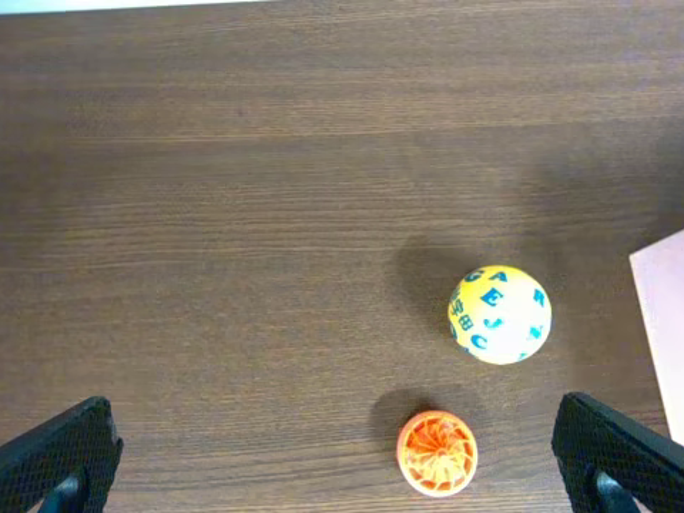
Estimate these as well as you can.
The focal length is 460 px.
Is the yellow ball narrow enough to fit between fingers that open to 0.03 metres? No.
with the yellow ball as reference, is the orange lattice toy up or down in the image Down.
